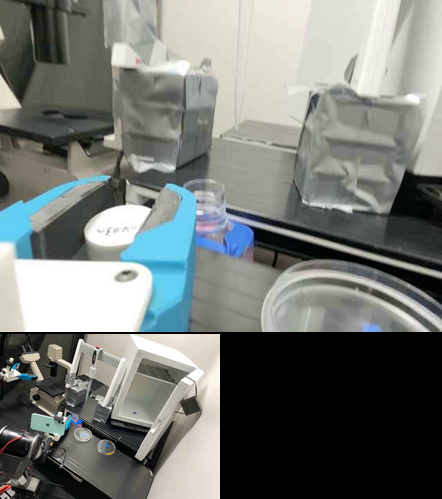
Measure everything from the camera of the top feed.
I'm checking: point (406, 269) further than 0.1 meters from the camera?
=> yes
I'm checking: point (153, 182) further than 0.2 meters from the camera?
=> yes
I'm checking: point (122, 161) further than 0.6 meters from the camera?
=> no
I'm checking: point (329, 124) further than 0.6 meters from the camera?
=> no
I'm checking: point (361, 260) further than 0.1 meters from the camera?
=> yes
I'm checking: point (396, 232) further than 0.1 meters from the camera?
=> yes
